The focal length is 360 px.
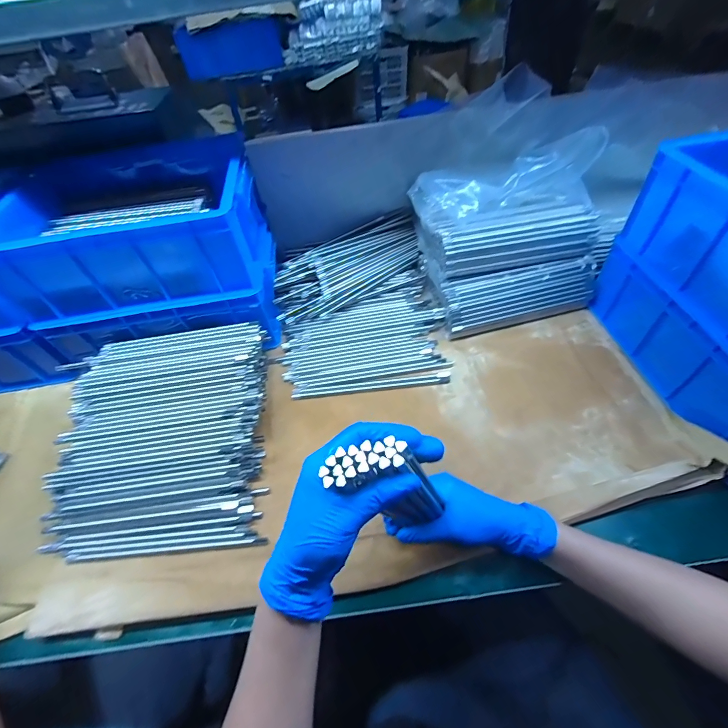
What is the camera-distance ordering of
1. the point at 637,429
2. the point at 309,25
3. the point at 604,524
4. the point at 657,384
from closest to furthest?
the point at 604,524, the point at 637,429, the point at 657,384, the point at 309,25

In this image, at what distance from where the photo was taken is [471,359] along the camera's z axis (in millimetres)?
559

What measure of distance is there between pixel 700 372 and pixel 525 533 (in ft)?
1.048

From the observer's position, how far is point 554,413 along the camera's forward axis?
492 millimetres

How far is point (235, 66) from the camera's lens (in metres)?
1.841

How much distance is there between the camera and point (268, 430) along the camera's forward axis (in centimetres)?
52.0

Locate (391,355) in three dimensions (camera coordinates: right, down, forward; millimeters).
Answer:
(44, -13, 580)

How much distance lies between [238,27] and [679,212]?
2.156m

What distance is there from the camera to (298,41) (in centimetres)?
185.2

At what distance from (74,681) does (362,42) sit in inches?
101.82

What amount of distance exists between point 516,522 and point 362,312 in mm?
393

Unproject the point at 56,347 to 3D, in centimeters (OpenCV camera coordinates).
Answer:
(-46.7, -2.5, 55.4)

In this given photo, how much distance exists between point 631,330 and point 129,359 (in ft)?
2.400

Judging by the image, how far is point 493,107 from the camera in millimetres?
571

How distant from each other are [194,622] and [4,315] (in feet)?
1.591

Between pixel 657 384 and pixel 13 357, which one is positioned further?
pixel 13 357

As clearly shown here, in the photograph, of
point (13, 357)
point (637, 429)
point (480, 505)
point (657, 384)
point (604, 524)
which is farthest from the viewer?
point (13, 357)

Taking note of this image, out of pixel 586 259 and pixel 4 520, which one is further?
pixel 586 259

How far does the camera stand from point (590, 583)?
34.3 centimetres

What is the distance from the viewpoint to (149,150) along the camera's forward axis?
61.4 cm

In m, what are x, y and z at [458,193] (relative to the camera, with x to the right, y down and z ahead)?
(0.143, -0.257, 0.549)

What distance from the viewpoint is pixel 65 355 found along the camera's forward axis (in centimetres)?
57.2
